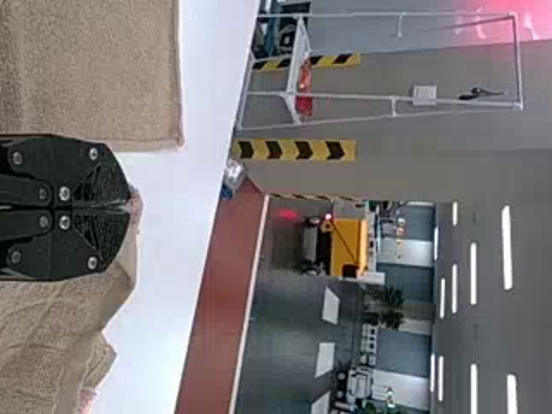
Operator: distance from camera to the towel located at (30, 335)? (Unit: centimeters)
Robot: 25
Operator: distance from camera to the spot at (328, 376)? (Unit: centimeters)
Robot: 723
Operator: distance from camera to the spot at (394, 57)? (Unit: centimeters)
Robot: 232
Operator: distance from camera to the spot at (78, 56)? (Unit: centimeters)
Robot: 27
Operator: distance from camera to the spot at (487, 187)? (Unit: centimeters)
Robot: 237
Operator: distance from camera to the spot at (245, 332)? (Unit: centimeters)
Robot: 302
